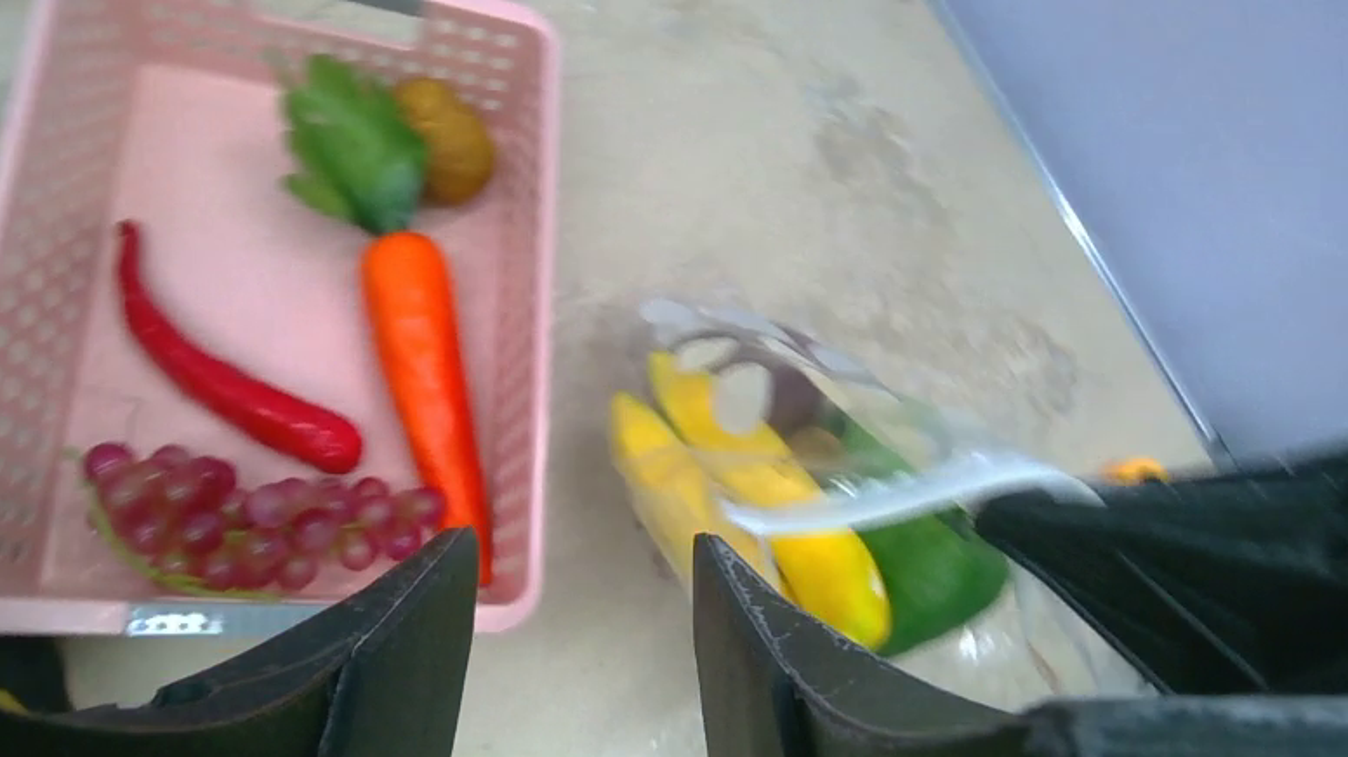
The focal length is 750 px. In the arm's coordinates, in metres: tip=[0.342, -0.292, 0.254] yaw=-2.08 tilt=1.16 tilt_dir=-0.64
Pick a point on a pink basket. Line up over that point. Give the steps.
Pink basket: pixel (143, 117)
Spot straight below the gripper: (457, 608)
Gap right in the picture ≈ -0.175 m
Gap up in the picture ≈ 0.235 m
Picture right, in the arm's axes = (cos(yaw), sin(yaw)) = (cos(-2.08), sin(-2.08)) = (-0.487, -0.873)
Picture up, in the arm's axes = (-sin(yaw), cos(yaw)) = (0.873, -0.487)
Move = gap right · picture right + gap up · picture up = -0.175 · (-0.487, -0.873) + 0.235 · (0.873, -0.487) = (0.290, 0.038) m
New position = tip + move = (0.342, -0.292) + (0.290, 0.038) = (0.632, -0.254) m
Length of the move = √(0.290² + 0.038²) = 0.292 m
Lined up before moving (within 0.02 m)? 0.292 ≥ 0.02, so no
